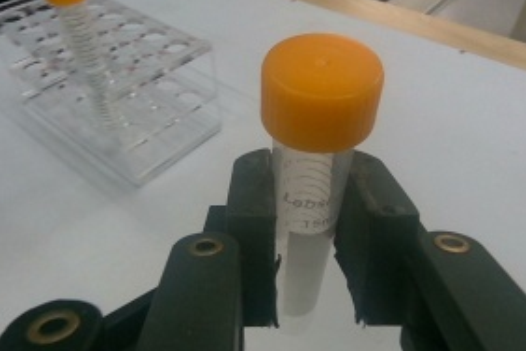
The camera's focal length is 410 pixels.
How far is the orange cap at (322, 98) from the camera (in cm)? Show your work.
Real size ≈ 1.8 cm
Endpoints: (322, 34), (322, 152)
Size in the image = 152 − 34 = 118 px
Distance = focal length × real size / size in the image = 410 × 1.8 / 118 = 6.3 cm
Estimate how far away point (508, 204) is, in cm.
26.3
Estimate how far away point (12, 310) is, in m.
0.213
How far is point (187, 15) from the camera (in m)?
0.442
